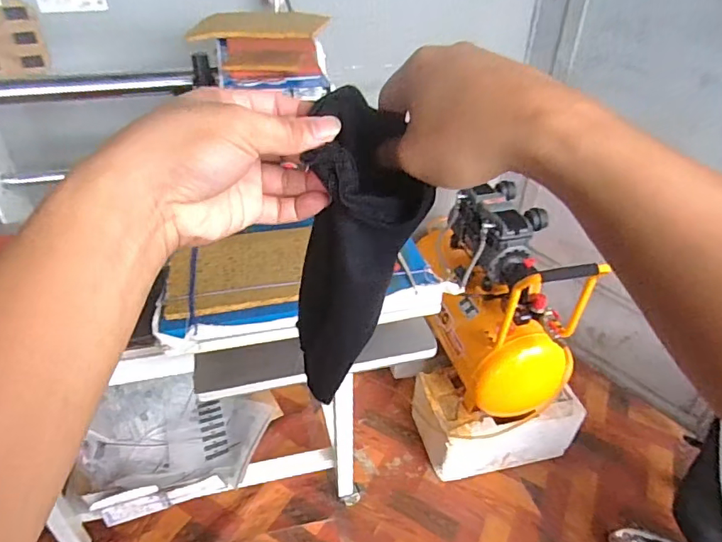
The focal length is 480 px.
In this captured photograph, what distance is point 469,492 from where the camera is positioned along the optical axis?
1.638m

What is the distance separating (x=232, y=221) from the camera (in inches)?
11.07

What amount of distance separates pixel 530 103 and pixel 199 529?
5.308ft

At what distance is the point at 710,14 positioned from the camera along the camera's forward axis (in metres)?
1.264

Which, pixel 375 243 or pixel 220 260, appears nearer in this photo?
pixel 375 243

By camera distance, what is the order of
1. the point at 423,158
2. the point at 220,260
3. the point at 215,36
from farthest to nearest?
the point at 215,36 > the point at 220,260 > the point at 423,158

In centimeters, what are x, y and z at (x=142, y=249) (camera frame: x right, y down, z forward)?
(-10.5, -1.0, 23.1)

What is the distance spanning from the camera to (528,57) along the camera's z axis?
1638mm

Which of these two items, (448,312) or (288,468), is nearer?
(288,468)

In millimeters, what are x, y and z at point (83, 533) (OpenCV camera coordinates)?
(-757, 715, 1311)

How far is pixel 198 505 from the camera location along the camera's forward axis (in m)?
1.630

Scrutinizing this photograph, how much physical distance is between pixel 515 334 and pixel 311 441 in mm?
882

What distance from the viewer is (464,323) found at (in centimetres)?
152.6

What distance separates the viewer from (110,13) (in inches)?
49.34

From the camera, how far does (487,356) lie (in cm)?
136.0

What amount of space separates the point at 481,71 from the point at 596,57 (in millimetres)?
1528

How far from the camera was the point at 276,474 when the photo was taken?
1396mm

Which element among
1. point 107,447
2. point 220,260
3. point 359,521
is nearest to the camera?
point 220,260

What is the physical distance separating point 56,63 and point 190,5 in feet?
1.287

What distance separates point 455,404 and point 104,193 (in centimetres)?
151.3

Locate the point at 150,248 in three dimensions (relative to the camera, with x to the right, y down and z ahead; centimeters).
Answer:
(-10.4, -1.1, 23.6)

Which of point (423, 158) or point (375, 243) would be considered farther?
point (375, 243)

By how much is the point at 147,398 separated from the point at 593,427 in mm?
1614
